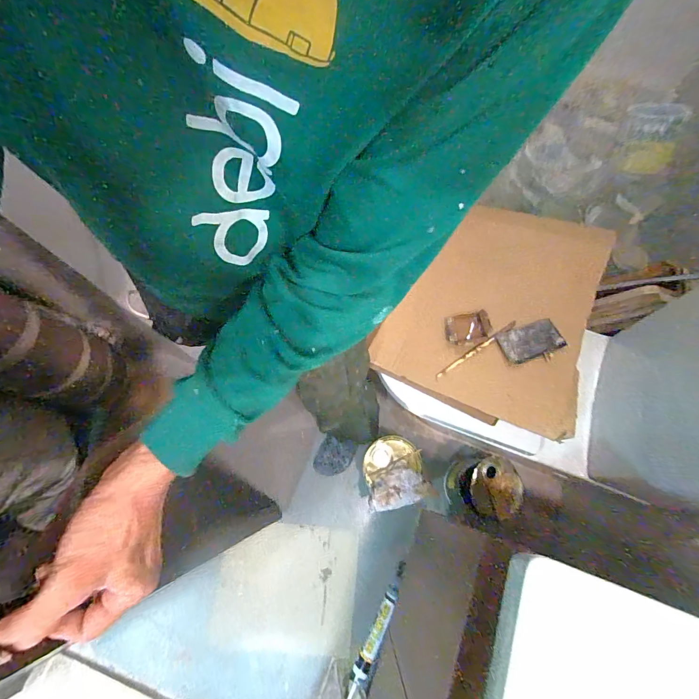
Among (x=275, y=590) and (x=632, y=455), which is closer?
(x=632, y=455)

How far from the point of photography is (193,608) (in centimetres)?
111.9

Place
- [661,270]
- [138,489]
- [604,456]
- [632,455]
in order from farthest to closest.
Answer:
[604,456] > [632,455] > [661,270] > [138,489]

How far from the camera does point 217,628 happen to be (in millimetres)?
1104

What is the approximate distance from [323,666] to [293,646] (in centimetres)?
9.5

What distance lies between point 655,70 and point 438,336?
53.4 centimetres

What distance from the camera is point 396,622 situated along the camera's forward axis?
3.352 feet

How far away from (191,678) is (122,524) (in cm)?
111.7

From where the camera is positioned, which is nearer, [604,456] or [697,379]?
[697,379]

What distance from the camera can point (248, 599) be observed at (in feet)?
3.717

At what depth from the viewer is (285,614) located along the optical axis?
1.112 metres

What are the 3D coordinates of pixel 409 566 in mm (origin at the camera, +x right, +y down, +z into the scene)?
(168, 596, 1060)

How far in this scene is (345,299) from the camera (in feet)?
1.072

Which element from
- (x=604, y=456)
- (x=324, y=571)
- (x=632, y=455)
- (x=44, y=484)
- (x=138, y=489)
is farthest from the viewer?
(x=324, y=571)

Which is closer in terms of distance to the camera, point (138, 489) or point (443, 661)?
point (138, 489)

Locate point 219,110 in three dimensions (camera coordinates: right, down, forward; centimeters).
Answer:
(-8.2, -15.2, 23.3)

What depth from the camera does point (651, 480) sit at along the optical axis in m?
0.789

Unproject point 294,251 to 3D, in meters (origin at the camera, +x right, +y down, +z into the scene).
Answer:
(-0.048, -0.090, 0.331)

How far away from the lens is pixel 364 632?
41.23 inches

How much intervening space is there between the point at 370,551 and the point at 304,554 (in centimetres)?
20.3

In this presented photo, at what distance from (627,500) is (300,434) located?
0.873m

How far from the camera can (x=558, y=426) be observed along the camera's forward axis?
0.687m

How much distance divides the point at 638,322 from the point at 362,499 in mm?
854
